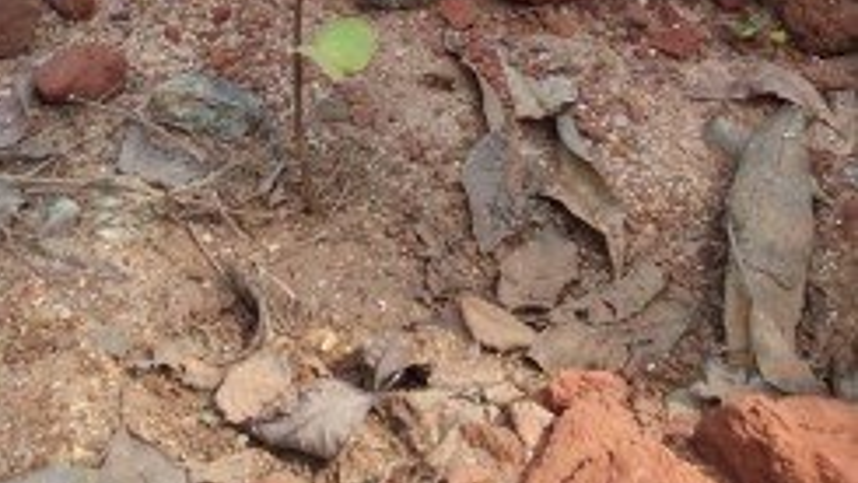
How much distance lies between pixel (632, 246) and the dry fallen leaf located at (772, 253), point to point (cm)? Straight line: 6.7 cm.
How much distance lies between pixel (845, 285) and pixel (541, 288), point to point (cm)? Straight line: 14.2 cm.
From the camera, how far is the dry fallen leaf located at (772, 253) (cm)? Estimated at 120.3 cm.
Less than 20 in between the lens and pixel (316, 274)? No.
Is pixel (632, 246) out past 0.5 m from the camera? Yes.
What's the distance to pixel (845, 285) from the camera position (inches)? Estimated at 47.5 in.
